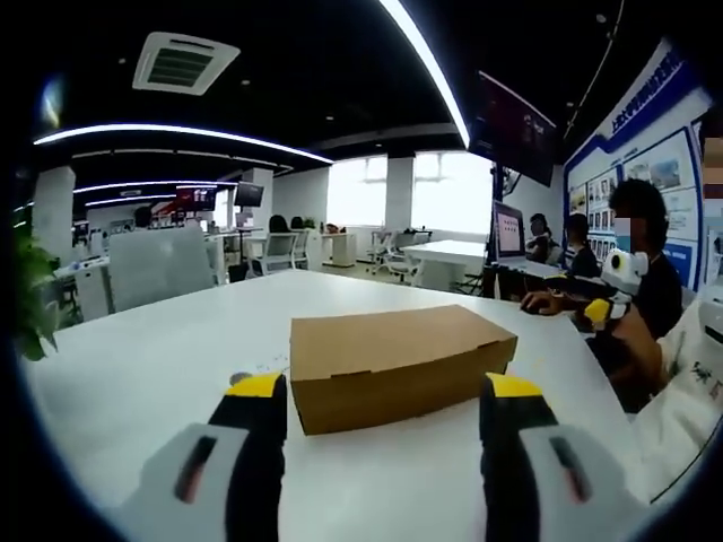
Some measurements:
The point at (388, 76) lies at roughly 7.1 feet from the camera.
Of the point at (516, 305) and the point at (333, 348), the one sitting further away is the point at (516, 305).
Relative to the camera, the point at (224, 186) sits at a depth of 15.8 feet.
Seen from the camera, the point at (463, 193) lies at a depth of 14.4 feet.
